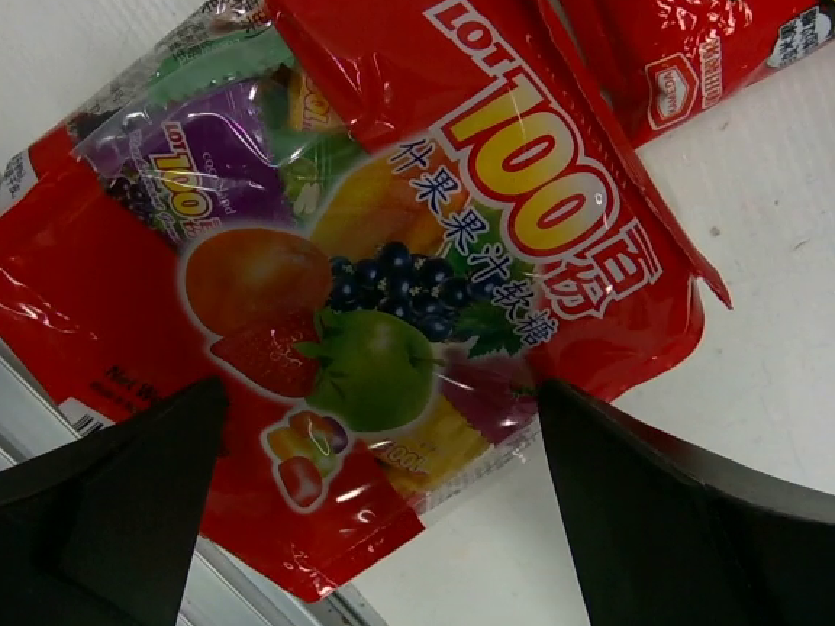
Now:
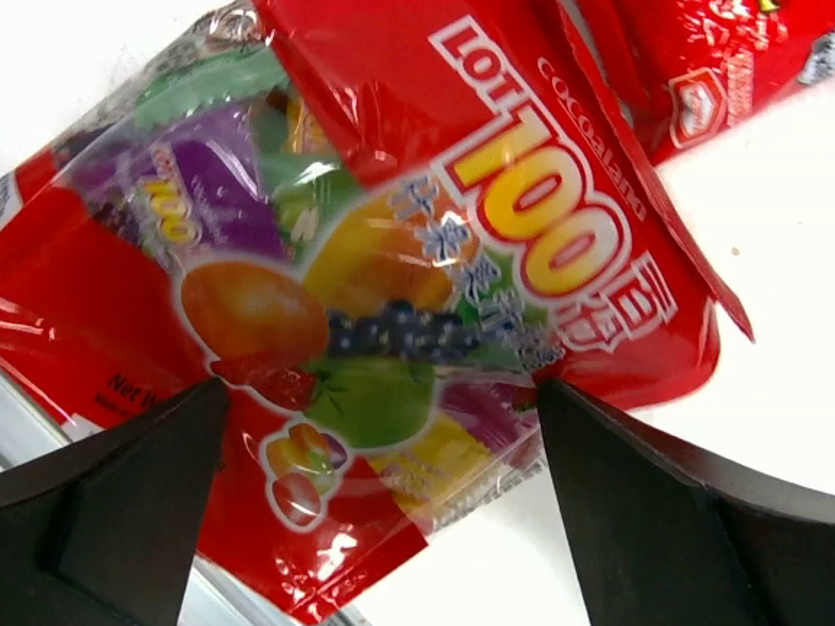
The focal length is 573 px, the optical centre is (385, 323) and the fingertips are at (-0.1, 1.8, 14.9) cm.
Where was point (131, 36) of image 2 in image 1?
[134, 19]
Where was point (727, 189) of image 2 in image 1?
[704, 170]
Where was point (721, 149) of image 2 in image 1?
[696, 133]
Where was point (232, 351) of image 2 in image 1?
[232, 324]
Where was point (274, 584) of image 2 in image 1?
[276, 564]
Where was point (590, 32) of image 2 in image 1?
[568, 19]
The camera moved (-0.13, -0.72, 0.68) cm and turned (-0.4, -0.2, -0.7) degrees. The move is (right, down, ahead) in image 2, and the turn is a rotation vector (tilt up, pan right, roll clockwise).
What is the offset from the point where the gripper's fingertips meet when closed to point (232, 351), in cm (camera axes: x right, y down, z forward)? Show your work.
Match in image 1: (232, 324)
Lens distortion: small
Corrected for the turn = (232, 324) rotated by (0.4, 0.2, 0.7) degrees = (234, 318)
Disparity in y = 318 − 351 = -33 px
Pixels from centre = 318 − 323 = -5 px
Depth = (focal length × move down − pixels from centre × move ahead) / disparity = (573 × (-0.72) − (-5) × 0.68) / (-33) = (-412.56 − (-3.4)) / (-33) = -409.16 / (-33) = 12.4 cm
Right of the camera = (x − centre x) × depth / focal length = (232 − 385) × 12.4 / 573 = -3.3 cm
Down from the camera = (y − centre y) × depth / focal length = (351 − 323) × 12.4 / 573 = 0.6 cm
From the fingertips = (right, down, depth) − fingertips = (-3.3, 0.6, 12.4) − (-0.1, 1.8, 14.9) = (-3.2, -1.2, -2.5) cm
Between the fingers? no
